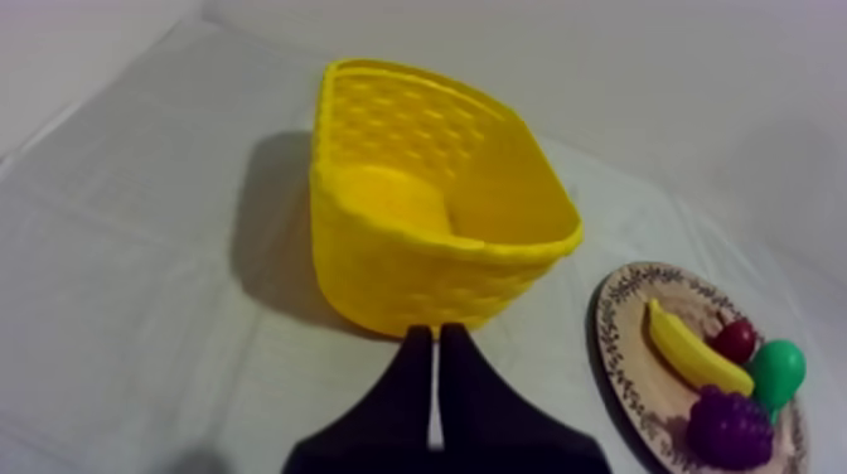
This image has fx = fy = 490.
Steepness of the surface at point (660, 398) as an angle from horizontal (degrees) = 7
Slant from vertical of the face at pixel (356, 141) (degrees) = 8
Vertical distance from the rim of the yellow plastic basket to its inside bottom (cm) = 11.2
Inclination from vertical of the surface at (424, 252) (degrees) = 4
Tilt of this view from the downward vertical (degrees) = 51
